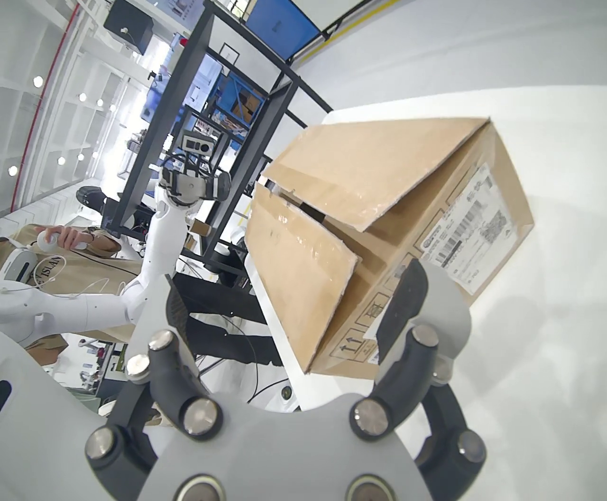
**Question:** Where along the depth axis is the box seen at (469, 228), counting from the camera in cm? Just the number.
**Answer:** 19.2

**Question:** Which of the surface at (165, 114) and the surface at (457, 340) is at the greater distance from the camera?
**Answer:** surface at (165, 114)

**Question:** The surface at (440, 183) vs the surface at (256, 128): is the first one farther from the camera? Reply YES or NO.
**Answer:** NO

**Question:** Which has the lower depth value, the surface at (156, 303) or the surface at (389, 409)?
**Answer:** surface at (389, 409)

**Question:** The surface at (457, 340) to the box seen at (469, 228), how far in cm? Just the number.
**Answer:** 16.1

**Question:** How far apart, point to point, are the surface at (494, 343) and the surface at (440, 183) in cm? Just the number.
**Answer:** 18.3

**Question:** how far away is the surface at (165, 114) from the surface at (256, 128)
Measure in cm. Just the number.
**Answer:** 45.6

